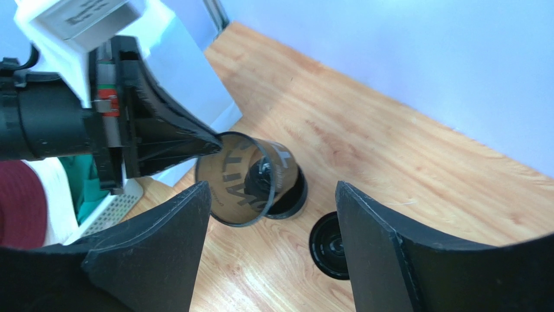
1. What's the camera depth reading for pixel (48, 89) in inches? No need to be exact. Spell it out.
seven inches
2. What's the camera depth reading for pixel (274, 158) in inches? No need to be exact. Spell it out.
eleven inches
3. What's the camera depth reading for pixel (376, 222) in inches? No need to be exact. Spell it out.
three inches
4. What's the camera depth reading for pixel (188, 22) in inches? No need to be exact. Spell it out.
twenty-seven inches
5. What's the camera depth reading for pixel (318, 182) in inches? No need to be exact. Spell it out.
twenty inches
6. What's the camera depth reading for pixel (206, 135) in inches? No need to be exact. Spell it out.
ten inches
7. How far away from the viewer does pixel (479, 170) sit in inches? No need to be exact. Spell it out.
eighteen inches
